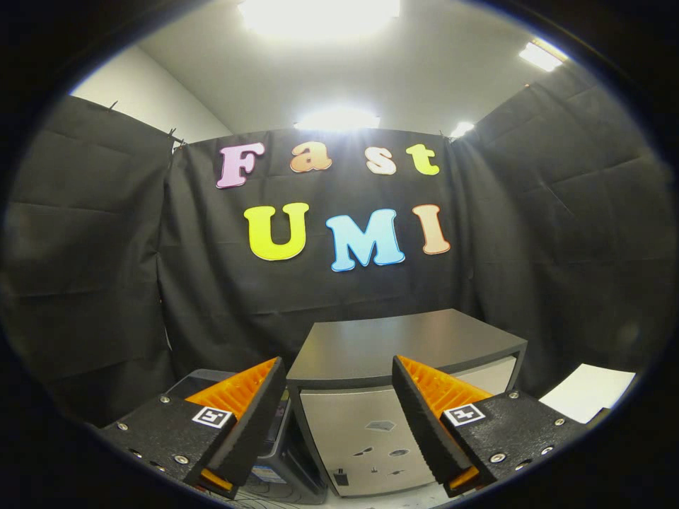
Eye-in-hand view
Question: Give me the range from the camera to the spot at pixel (x=341, y=228).
Answer: 110.6cm

Question: I need to know: is the grey box-shaped washing machine at (x=372, y=396) nearer the camera than the spot at pixel (x=304, y=190) is? True or false?
Answer: True

Question: Taking depth into account, what's the distance between the grey box-shaped washing machine at (x=372, y=396) and the spot at pixel (x=424, y=340)?
Answer: 16.6cm

Question: The spot at pixel (x=376, y=119) is it farther from camera than the spot at pixel (x=424, y=340)? True or false?
Answer: True

Question: Compare the depth of the spot at pixel (x=300, y=248) and the spot at pixel (x=343, y=91); which is closer to the camera?
Answer: The spot at pixel (x=300, y=248)

